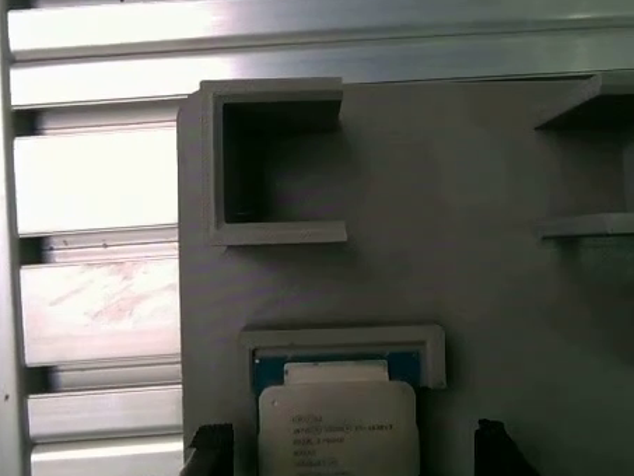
Please report the distance between the lens and the point at (73, 119). Report lengths in cm. Format: JSON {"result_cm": 17.4}
How much distance separates the camera from the point at (318, 291)? Report lengths in cm. Format: JSON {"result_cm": 16.7}
Distance of the point at (370, 217) from the lens? Report lengths in cm. Format: JSON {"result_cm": 16.7}
What's the z-distance of the point at (360, 378) from the camera? Report lengths in cm. Format: JSON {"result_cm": 15.2}
does the camera sit more than 30 cm from the point at (220, 391)
Format: JSON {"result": false}
How far away does the point at (111, 259) sit from the point where this was shot? Report lengths in cm. Format: JSON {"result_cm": 17.3}
Tell me how far into the scene the point at (458, 387) sits, measured from the camera. Report lengths in cm. Format: JSON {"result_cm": 16.7}
